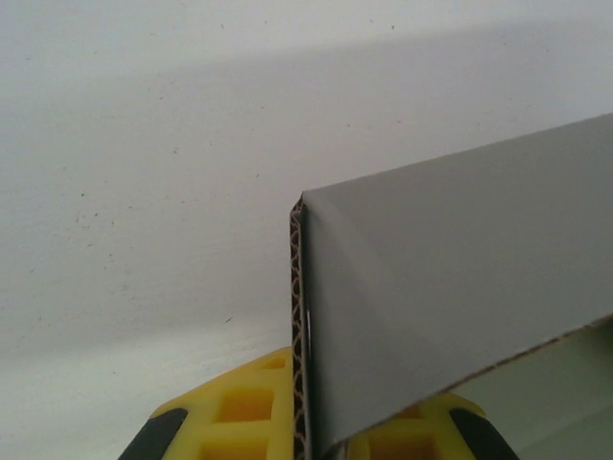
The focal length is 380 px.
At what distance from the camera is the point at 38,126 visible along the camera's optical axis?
5.74 inches

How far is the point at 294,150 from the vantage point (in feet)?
0.532

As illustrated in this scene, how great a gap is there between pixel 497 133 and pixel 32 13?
0.211m

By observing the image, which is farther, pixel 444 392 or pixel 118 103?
pixel 118 103

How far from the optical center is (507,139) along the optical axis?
18.0 cm

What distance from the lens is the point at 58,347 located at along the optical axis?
0.446 ft

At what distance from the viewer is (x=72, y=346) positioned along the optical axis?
137 millimetres

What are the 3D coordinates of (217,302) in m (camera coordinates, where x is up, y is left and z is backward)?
(-0.028, 0.034, -0.148)

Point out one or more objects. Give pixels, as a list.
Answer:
- grey thin-cardboard paper box (460, 288)

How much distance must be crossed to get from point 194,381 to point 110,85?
0.404 feet

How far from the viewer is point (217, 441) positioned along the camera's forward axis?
2.30 inches

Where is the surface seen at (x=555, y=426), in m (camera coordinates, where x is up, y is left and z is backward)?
(-0.082, -0.105, -0.156)

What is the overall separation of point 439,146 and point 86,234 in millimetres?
155

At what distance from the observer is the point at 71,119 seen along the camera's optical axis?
0.148 m

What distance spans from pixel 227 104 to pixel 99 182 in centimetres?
6.1

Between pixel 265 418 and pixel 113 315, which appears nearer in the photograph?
pixel 265 418

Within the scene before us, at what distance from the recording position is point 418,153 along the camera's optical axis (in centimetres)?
17.2

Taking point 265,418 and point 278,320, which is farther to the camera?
point 278,320
